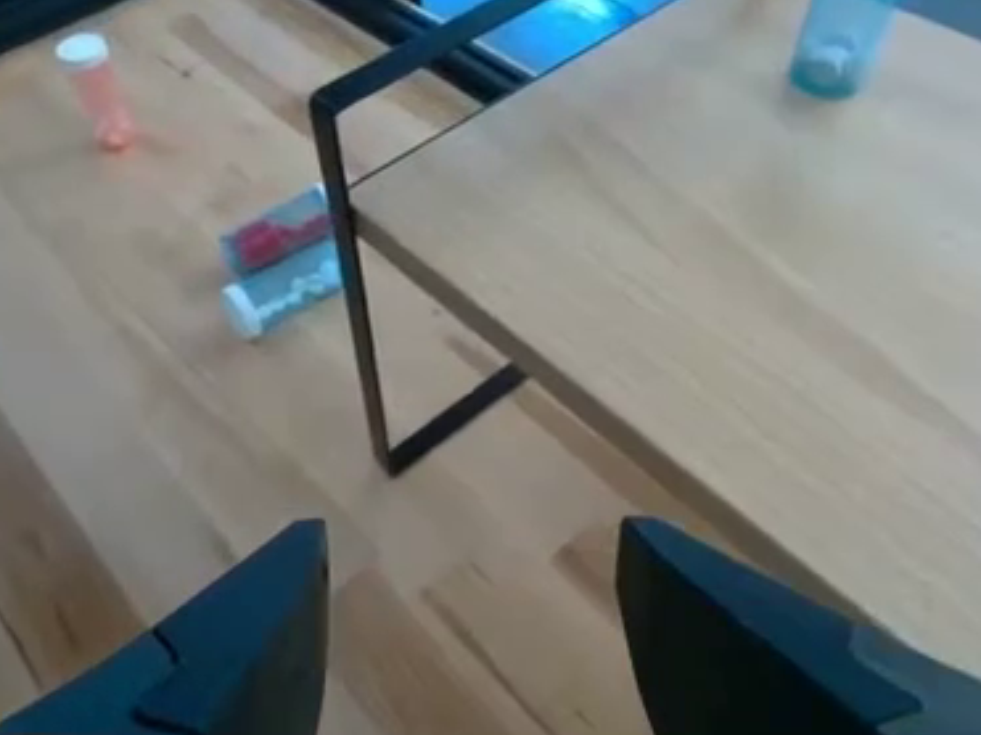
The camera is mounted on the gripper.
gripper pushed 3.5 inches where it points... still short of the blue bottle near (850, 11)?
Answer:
yes
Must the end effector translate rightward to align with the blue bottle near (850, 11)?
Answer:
yes
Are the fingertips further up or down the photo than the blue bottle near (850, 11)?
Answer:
down
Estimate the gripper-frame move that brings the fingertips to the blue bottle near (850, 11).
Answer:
4.5 inches to the right / 3.0 inches up / 6.7 inches forward
